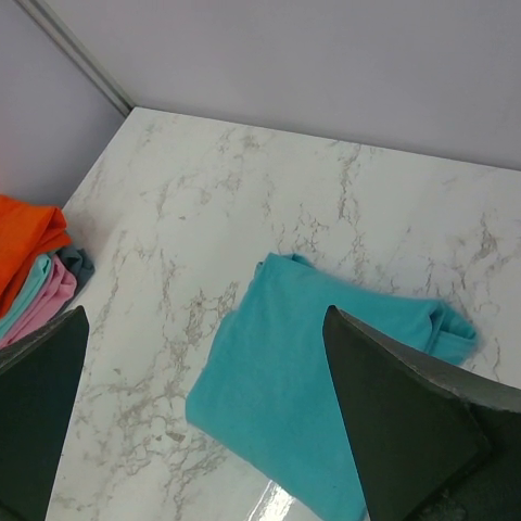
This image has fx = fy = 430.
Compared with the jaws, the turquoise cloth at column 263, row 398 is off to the right.
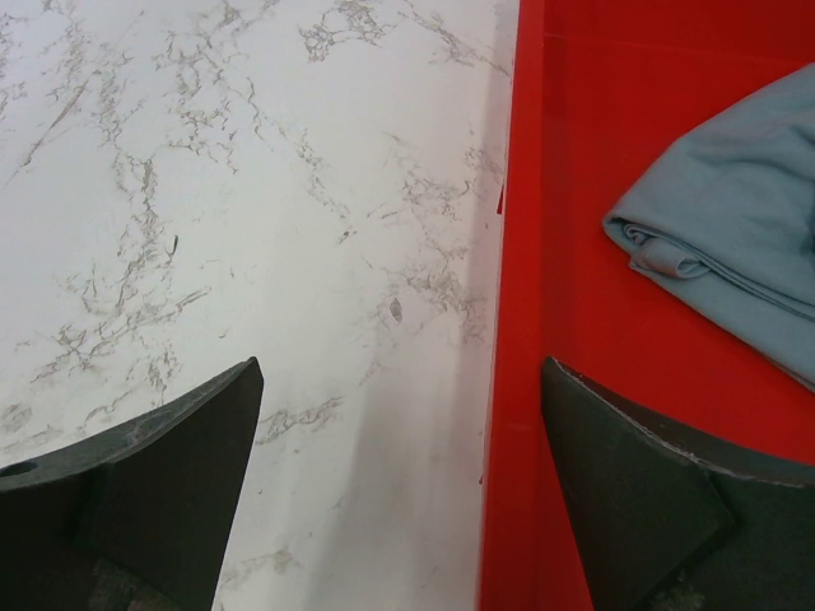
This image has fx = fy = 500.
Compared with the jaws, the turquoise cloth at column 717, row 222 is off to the right.
